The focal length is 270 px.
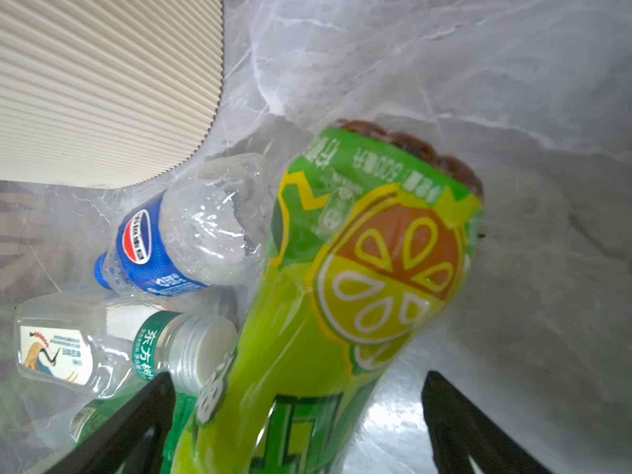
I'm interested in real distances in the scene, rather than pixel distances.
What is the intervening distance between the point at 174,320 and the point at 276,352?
103 millimetres

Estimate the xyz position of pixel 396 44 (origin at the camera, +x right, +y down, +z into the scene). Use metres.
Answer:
(0.038, -0.087, 0.131)

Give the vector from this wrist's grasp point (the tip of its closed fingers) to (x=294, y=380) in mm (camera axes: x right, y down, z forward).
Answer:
(2, -9, -13)

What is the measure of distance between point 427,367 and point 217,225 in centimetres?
11.0

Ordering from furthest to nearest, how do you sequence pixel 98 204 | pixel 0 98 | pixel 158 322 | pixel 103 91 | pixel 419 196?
1. pixel 98 204
2. pixel 158 322
3. pixel 103 91
4. pixel 0 98
5. pixel 419 196

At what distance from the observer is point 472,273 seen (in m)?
0.117

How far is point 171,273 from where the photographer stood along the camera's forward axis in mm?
125

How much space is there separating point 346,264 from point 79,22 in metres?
0.145

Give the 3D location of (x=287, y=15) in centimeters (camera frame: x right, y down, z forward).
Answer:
(-1.7, -12.4, 15.8)

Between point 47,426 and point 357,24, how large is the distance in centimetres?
50.5

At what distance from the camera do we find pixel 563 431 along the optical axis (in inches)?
4.14

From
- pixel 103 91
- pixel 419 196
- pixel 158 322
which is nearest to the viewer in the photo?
pixel 419 196

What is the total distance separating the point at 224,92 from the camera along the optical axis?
0.179m

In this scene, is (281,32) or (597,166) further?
(281,32)

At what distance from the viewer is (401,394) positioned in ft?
0.422

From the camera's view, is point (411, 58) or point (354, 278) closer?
point (354, 278)

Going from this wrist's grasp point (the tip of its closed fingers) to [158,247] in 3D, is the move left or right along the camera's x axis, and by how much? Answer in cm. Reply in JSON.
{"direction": "left", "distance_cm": 6.6}

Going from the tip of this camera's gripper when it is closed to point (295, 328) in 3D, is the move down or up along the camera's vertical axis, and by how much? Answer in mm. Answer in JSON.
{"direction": "up", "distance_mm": 24}

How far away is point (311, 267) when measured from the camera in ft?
0.254

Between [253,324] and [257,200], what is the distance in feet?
0.162

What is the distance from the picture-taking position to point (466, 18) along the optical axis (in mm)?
119

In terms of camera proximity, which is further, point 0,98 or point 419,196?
point 0,98

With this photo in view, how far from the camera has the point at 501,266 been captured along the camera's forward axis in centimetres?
11.3

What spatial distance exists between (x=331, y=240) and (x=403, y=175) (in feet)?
0.079

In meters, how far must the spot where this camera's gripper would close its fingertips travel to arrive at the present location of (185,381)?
0.081

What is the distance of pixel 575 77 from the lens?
105 millimetres

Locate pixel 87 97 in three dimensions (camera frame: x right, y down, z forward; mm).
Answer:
(-110, -63, 119)
